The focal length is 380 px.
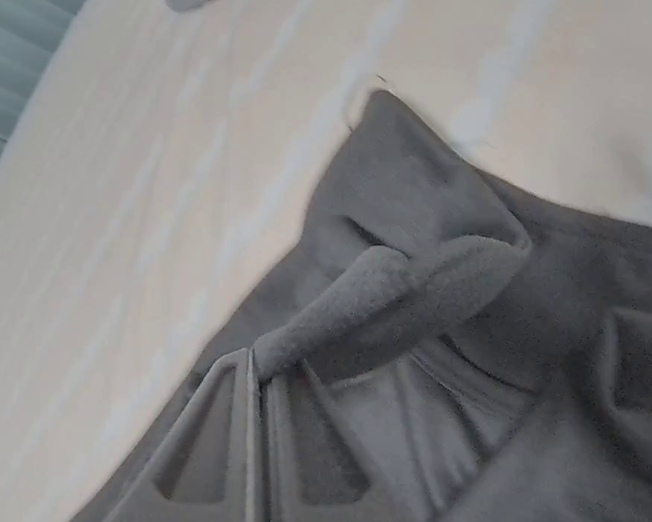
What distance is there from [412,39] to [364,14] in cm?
4.3

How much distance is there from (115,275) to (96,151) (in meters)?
0.195

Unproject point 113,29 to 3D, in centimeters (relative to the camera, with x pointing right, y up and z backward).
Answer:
(-34.9, 37.3, -49.3)

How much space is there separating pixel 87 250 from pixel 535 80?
394 millimetres

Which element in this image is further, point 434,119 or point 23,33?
point 23,33

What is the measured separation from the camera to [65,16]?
989 millimetres

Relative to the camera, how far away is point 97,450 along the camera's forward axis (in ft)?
0.875

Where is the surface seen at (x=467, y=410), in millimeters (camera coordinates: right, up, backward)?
(51, -54, -138)

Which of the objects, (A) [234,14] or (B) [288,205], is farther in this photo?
(A) [234,14]

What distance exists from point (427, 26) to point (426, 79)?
3.3 cm

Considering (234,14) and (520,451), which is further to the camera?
(234,14)

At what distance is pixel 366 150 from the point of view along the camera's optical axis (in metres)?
0.170

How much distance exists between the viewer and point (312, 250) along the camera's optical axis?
18.2 cm

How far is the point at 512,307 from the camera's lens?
0.134 metres

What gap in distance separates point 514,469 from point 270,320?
120 millimetres

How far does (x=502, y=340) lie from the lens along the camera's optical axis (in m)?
0.136

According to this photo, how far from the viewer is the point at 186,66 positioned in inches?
12.15

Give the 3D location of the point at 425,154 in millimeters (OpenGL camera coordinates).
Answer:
(42, 42, -154)

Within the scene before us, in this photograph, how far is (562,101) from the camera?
0.452 ft

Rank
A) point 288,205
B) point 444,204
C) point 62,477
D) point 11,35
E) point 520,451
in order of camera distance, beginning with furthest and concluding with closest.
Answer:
point 11,35, point 62,477, point 288,205, point 444,204, point 520,451

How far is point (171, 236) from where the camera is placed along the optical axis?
0.263 m

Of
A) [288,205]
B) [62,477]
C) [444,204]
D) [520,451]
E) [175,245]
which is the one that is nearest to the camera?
[520,451]
